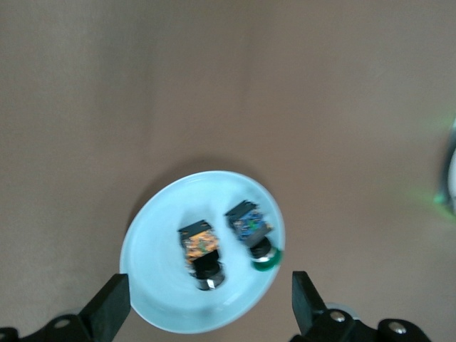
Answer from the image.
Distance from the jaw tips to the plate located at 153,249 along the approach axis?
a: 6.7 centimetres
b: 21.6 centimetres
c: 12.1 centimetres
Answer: c
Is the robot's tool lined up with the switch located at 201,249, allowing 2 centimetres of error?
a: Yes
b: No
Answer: b
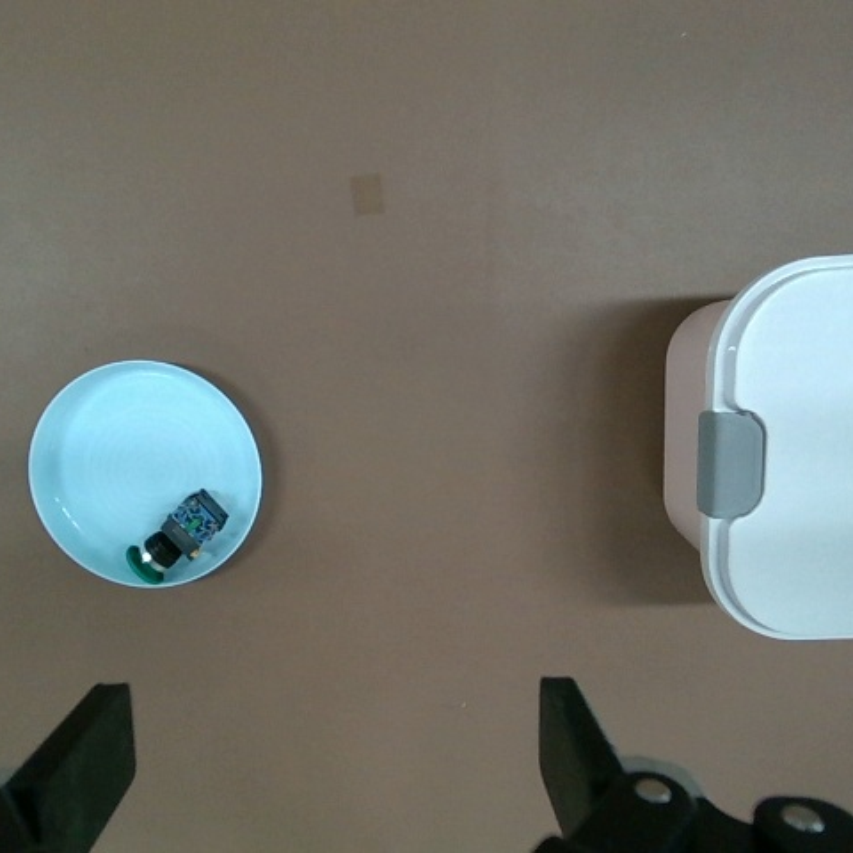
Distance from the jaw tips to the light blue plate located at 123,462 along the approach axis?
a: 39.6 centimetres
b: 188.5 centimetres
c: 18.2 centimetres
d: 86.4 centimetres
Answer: a
